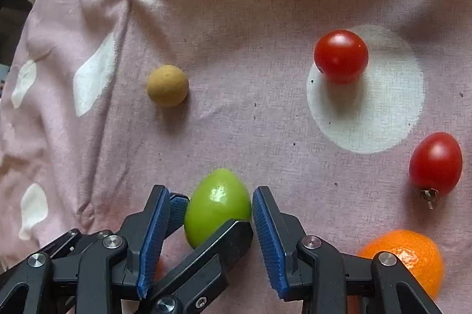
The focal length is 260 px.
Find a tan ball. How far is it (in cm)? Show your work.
Pixel: (168, 84)
Edges: (167, 64), (167, 106)
Size in the image = 106 − 64 = 42 px
Real size ≈ 2.6 cm
Distance = focal length × real size ÷ size in the image = 260 × 2.6 ÷ 42 = 16.1 cm
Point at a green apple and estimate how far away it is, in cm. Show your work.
Pixel: (220, 197)
Edges: (184, 219), (245, 187)
Size in the image = √((245 − 184)² + (219 − 187)²) = 69 px
Real size ≈ 3.4 cm
Distance = focal length × real size ÷ size in the image = 260 × 3.4 ÷ 69 = 12.8 cm
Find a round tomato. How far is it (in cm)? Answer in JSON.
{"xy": [341, 53], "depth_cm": 11.3}
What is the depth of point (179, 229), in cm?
15.4
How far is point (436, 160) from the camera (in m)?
0.081
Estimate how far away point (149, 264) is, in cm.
7.5
